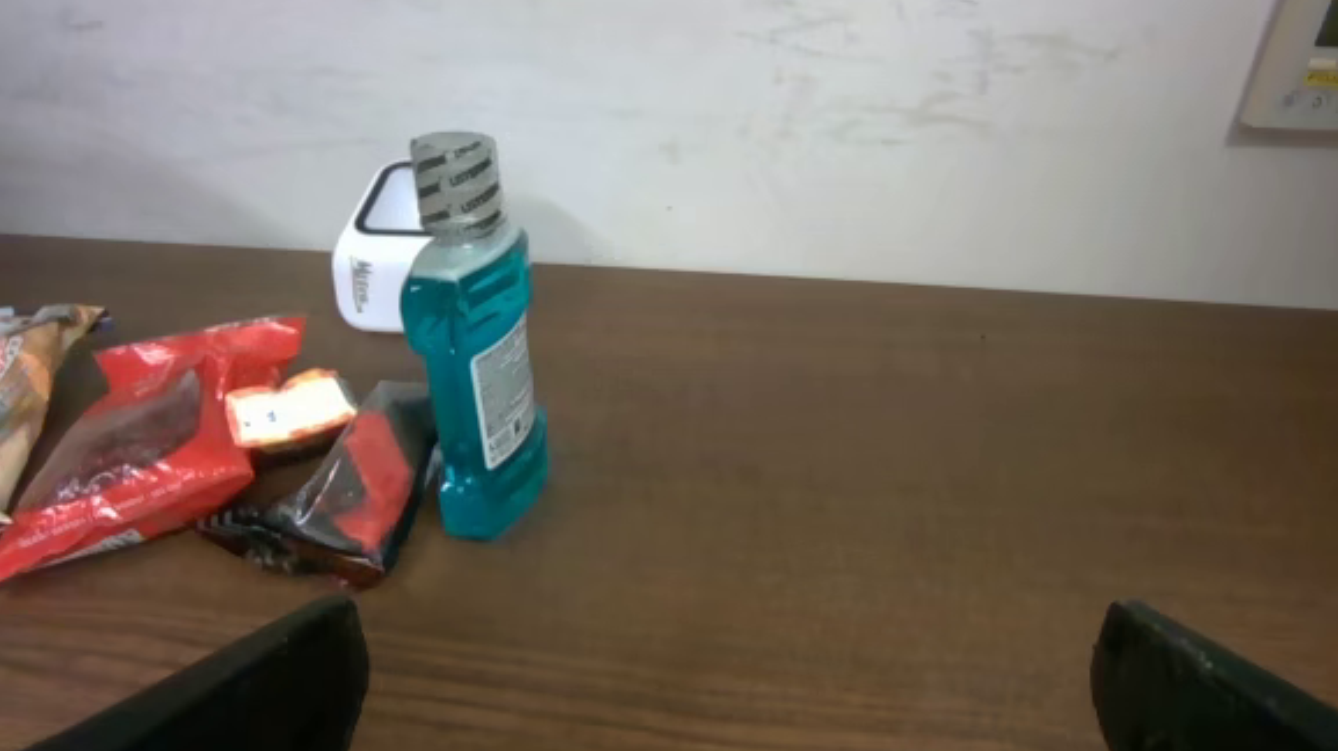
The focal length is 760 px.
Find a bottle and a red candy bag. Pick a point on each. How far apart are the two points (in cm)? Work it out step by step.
Bottle: at (467, 290), depth ≈ 28.7 cm
Red candy bag: at (147, 467), depth ≈ 32.3 cm
Difference across the image ≈ 16.9 cm
Depth difference = 32.3 - 28.7 = 3.6 cm
Total distance = sqrt(difference across the image^2 + depth difference^2) = sqrt(16.9^2 + 3.6^2) = 17.3 cm
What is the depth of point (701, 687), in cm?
28.4
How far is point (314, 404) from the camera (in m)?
0.35
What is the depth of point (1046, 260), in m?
0.61
